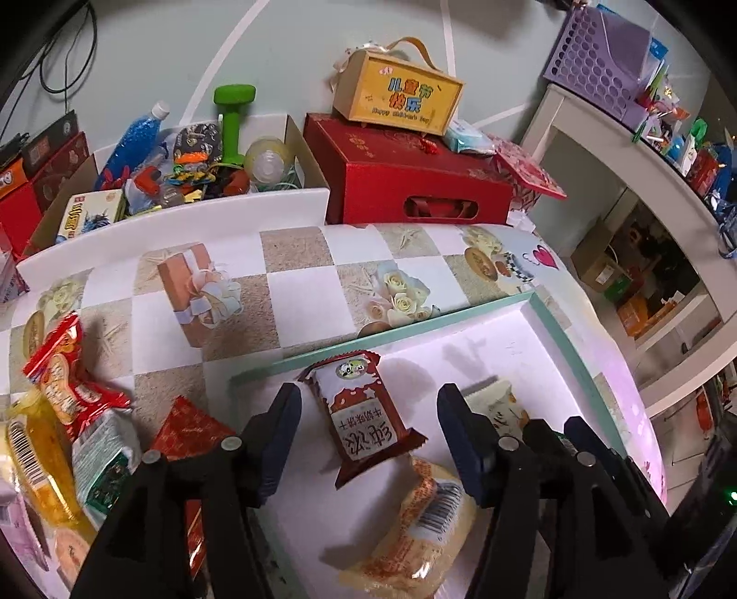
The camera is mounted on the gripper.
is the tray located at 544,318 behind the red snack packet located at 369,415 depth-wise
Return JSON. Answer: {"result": true}
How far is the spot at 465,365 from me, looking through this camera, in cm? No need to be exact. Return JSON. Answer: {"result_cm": 23}
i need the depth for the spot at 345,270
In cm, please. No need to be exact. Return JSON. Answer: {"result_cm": 25}
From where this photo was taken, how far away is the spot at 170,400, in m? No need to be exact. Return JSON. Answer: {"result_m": 0.16}
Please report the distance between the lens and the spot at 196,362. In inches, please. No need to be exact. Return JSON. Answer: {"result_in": 7}
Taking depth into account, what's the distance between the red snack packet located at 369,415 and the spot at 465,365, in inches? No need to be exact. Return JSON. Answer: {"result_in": 4}
